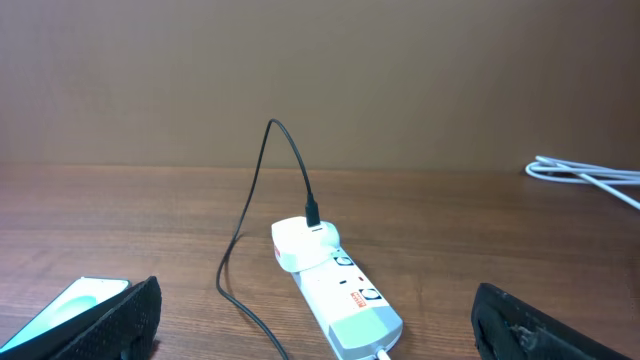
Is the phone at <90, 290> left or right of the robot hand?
Left, I think.
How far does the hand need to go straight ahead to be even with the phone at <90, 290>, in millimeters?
Still 192 millimeters.
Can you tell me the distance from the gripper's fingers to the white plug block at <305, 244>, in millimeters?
244 millimeters from the fingertips.
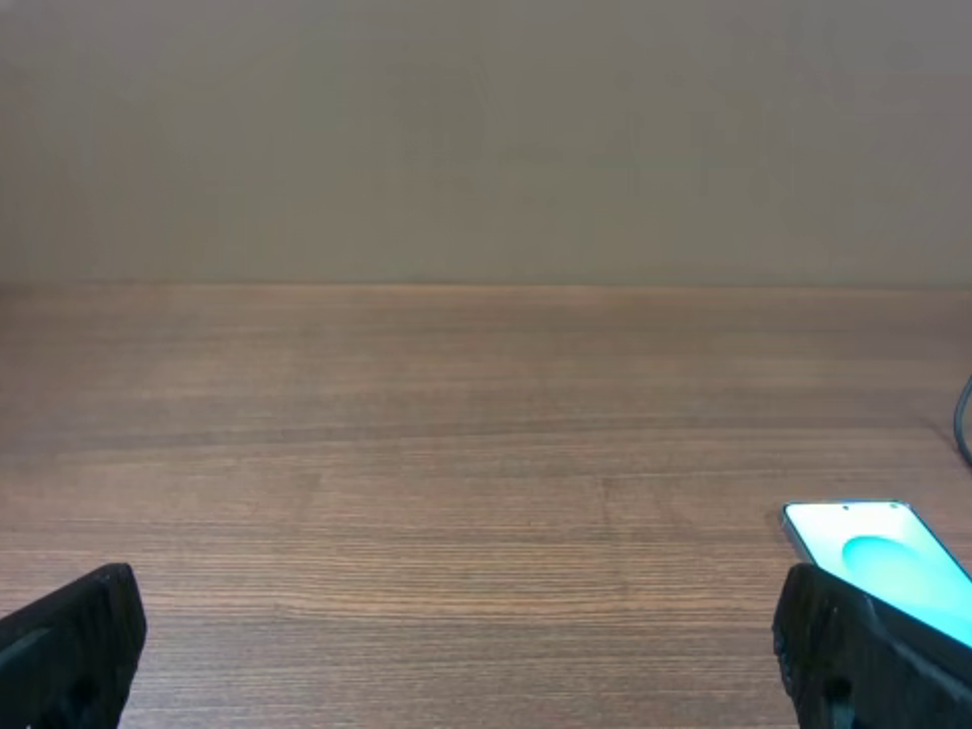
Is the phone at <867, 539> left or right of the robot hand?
Right, I think.
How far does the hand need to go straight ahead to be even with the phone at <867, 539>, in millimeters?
Still 189 millimeters.
